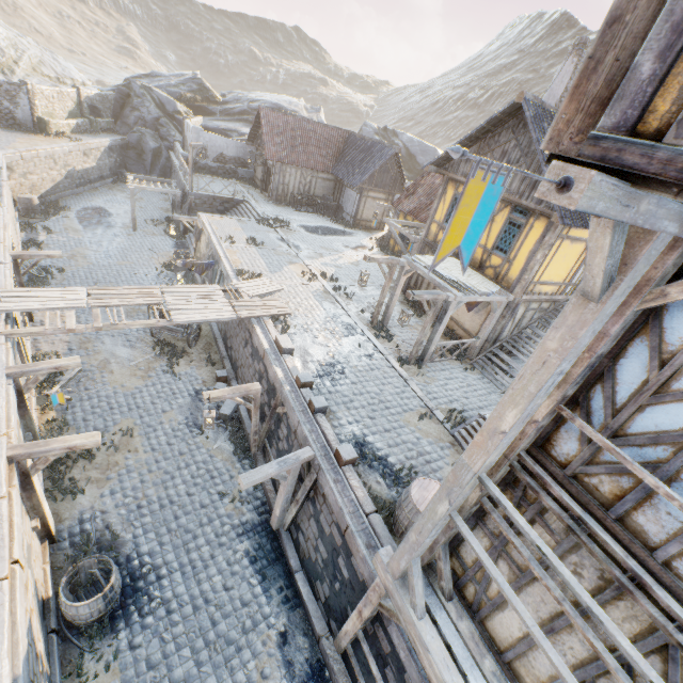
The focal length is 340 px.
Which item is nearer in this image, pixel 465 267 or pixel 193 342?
pixel 465 267

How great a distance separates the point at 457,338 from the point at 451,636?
37.8 feet

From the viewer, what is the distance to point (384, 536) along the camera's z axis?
691 centimetres

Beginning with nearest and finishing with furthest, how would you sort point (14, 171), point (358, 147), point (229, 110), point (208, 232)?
1. point (208, 232)
2. point (14, 171)
3. point (358, 147)
4. point (229, 110)

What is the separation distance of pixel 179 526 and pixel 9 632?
485cm

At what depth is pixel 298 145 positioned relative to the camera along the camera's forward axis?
2652cm

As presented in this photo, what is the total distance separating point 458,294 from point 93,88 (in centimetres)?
4564

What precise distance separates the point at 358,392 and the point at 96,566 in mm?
7520

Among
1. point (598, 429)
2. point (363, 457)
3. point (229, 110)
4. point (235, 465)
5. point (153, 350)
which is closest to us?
point (598, 429)

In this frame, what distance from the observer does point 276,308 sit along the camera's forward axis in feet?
42.9

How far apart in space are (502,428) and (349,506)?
489 cm

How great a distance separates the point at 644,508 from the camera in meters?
3.39

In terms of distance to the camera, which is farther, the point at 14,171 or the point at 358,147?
the point at 358,147

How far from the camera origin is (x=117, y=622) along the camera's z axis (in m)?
7.27

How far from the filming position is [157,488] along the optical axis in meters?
9.95

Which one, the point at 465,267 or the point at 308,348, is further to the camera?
the point at 308,348

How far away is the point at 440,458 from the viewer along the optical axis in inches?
364

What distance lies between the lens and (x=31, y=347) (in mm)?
13062

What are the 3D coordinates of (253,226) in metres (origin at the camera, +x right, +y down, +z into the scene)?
(-5.44, -7.09, 21.09)

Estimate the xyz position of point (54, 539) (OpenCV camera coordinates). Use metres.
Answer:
(-6.87, 4.75, 8.19)

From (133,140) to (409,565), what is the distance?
133ft

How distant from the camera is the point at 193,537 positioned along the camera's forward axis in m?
9.14

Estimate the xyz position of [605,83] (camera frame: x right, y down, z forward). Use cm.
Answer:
(146, -142, 188)
